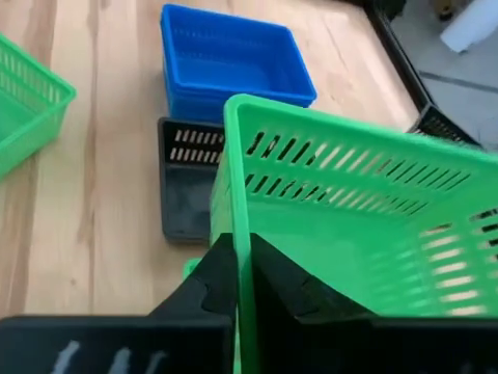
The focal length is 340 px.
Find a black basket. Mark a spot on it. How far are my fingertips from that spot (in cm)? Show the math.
Where the fingertips would meet: at (233, 246), depth ~ 10.9 cm
Black basket: at (190, 139), depth ~ 30.9 cm
Ahead = object depth - fingertip depth = 30.9 - 10.9 = 20.0 cm
Right of the fingertips ~ -2.0 cm
Down from the fingertips ~ -6.3 cm
Straight-line distance = sqrt(ahead**2 + right**2 + down**2) = sqrt(20.0**2 + (-2.0)**2 + (-6.3)**2) = 21.1 cm
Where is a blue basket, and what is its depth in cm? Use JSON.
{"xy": [231, 55], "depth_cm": 40.3}
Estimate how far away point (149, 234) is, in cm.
28.8
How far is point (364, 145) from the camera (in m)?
0.148
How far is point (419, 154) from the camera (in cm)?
15.3
